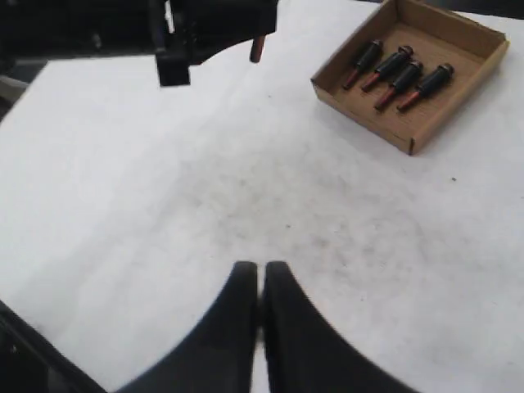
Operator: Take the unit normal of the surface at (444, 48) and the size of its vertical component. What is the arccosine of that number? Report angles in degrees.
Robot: 2 deg
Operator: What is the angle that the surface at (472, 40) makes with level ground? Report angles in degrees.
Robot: 85 deg
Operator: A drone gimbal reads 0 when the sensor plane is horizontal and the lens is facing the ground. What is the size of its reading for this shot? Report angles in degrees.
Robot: 29 deg
